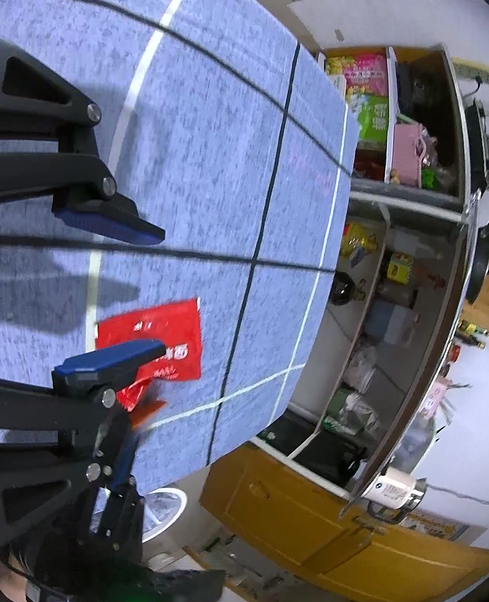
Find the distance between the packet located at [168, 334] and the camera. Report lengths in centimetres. 19 cm
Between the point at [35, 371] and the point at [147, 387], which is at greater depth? the point at [147, 387]
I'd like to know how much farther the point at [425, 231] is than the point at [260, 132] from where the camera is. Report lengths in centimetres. 62 cm
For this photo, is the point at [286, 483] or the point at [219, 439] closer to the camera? the point at [219, 439]
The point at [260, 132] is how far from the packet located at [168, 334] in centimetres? 19 cm
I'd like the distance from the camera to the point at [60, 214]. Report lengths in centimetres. 6 cm
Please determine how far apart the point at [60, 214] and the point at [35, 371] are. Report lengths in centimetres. 12 cm
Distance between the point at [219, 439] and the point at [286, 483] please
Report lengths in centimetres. 92 cm
